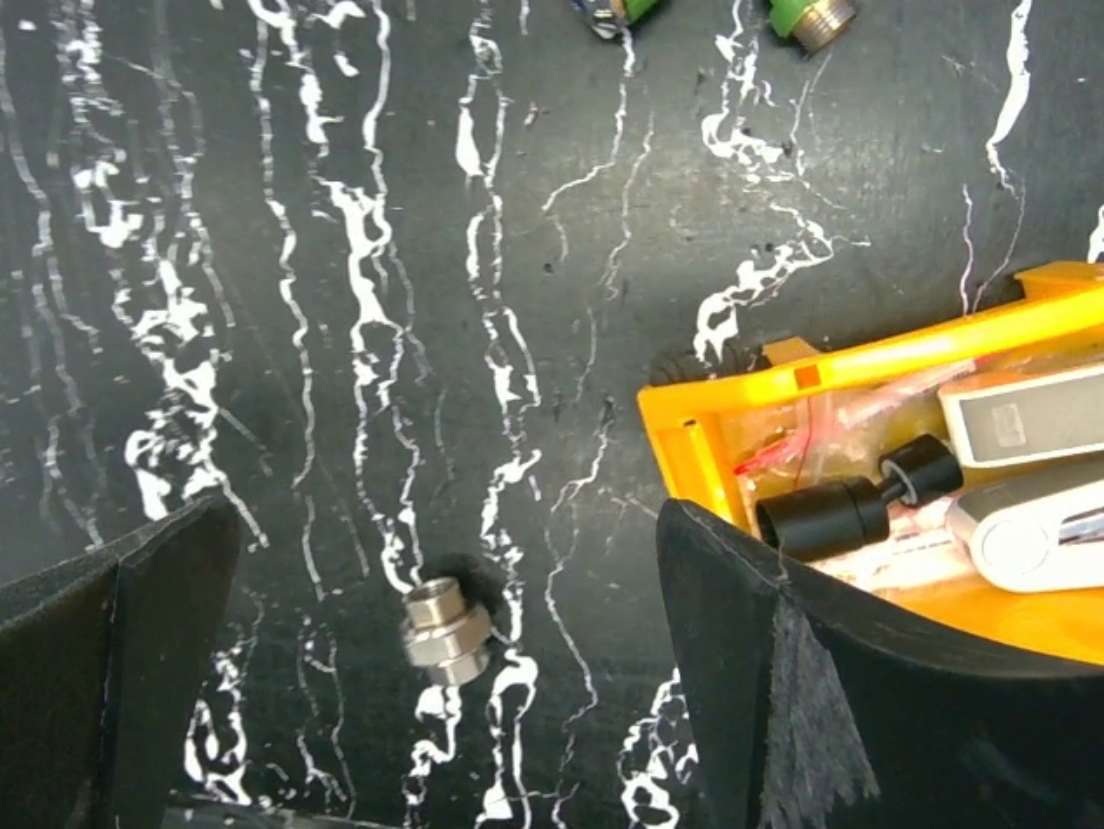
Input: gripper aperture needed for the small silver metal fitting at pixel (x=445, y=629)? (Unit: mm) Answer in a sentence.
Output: Edge to edge, the small silver metal fitting at pixel (x=445, y=629) spans 38 millimeters.
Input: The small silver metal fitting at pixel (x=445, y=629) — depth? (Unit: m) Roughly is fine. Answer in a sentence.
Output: The small silver metal fitting at pixel (x=445, y=629) lies at roughly 0.32 meters from the camera.
